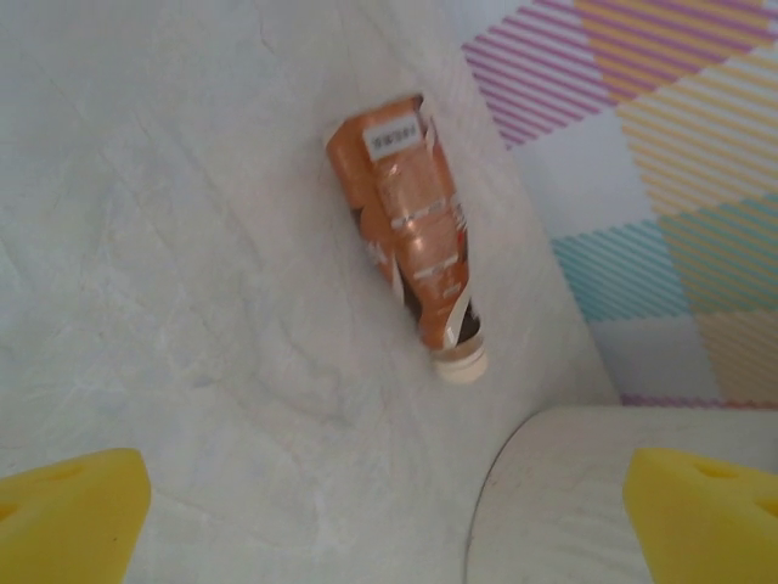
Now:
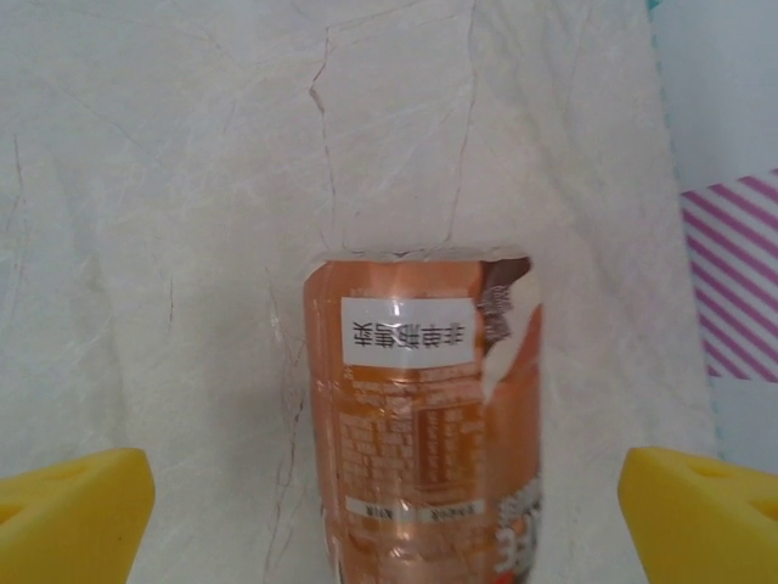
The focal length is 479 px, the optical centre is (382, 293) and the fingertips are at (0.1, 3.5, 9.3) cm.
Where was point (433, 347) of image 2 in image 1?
[407, 138]
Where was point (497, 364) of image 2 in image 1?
[430, 139]
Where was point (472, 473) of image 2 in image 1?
[437, 188]
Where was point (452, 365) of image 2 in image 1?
[415, 144]
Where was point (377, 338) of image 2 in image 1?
[384, 142]
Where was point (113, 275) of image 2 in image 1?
[217, 175]
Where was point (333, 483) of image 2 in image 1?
[382, 221]
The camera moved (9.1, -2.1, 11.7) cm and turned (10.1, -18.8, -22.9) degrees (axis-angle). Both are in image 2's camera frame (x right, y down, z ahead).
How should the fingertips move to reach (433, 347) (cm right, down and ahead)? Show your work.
Match in image 1: (407, 138)
Lens distortion: small
Without the rotation = (407, 138) rotated by (-10.1, 18.8, 22.9) degrees = (612, 271)
Parallax in x = 612 - 433 = 179 px
Pixels from centre = 612 - 382 = 230 px
Depth = (focal length * move right - pixels from centre * move ahead) / parallax = (479 * 9.1 - 230 * 11.7) / 179 = (4358.9 - 2691) / 179 = 1667.9 / 179 = 9.3 cm
Right of the camera = (x - centre x) * depth / focal length = (433 - 382) * 9.3 / 479 = 1.0 cm
Down from the camera = (y - centre y) * depth / focal length = (347 - 293) * 9.3 / 479 = 1.0 cm
Offset = (right, down, depth) - fingertips = (1.0, 1.0, 9.3) - (0.1, 3.5, 9.3) = (0.9, -2.5, 0.0) cm
Would closing now pinch that exact spot? no
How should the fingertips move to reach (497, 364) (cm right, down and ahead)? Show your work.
Match in image 1: (430, 139)
Lens distortion: small
Without the rotation = (430, 139) rotated by (-10.1, 18.8, 22.9) degrees = (637, 280)
Parallax in x = 637 - 497 = 140 px
Pixels from centre = 637 - 382 = 255 px
Depth = (focal length * move right - pixels from centre * move ahead) / parallax = (479 * 9.1 - 255 * 11.7) / 140 = (4358.9 - 2983.5) / 140 = 1375.4 / 140 = 9.8 cm
Right of the camera = (x - centre x) * depth / focal length = (497 - 382) * 9.8 / 479 = 2.4 cm
Down from the camera = (y - centre y) * depth / focal length = (364 - 293) * 9.8 / 479 = 1.5 cm
Offset = (right, down, depth) - fingertips = (2.4, 1.5, 9.8) - (0.1, 3.5, 9.3) = (2.3, -2.0, 0.5) cm
Would closing now pinch that exact spot? maybe
